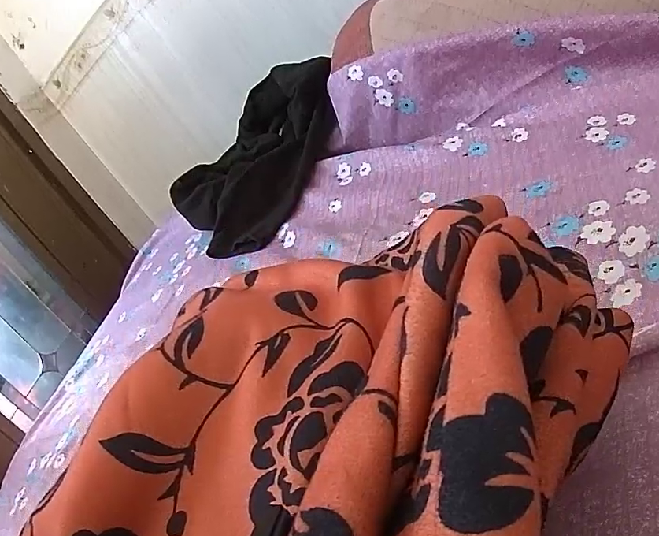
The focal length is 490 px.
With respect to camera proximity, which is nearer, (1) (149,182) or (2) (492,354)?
(2) (492,354)

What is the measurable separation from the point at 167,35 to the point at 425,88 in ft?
2.294

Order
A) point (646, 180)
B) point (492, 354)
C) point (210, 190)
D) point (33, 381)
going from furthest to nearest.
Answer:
point (33, 381)
point (210, 190)
point (646, 180)
point (492, 354)

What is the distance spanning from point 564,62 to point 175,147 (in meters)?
0.954

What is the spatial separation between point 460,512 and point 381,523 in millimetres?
19

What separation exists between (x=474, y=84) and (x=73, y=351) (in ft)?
3.547

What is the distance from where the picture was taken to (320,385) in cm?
14.8

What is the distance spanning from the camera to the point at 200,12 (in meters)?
0.908

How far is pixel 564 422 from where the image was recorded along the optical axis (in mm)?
105

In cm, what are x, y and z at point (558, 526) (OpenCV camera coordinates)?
(8.9, 9.6, 15.1)

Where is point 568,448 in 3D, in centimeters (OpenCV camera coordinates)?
(5.9, 4.2, 10.3)

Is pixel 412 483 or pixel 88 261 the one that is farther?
pixel 88 261

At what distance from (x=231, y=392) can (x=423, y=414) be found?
0.312 feet

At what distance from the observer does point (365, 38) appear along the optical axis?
612mm

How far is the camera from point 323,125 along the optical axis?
673mm

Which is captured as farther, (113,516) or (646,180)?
(646,180)

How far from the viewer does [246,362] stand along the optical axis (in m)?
0.176

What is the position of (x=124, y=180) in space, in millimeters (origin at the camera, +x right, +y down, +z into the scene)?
(-585, -278, 1300)

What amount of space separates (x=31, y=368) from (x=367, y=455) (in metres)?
1.188

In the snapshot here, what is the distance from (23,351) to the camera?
1.001m

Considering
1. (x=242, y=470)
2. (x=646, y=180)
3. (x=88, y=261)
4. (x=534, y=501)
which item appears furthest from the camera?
(x=88, y=261)

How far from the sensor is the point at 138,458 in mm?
158

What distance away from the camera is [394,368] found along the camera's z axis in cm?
10.6
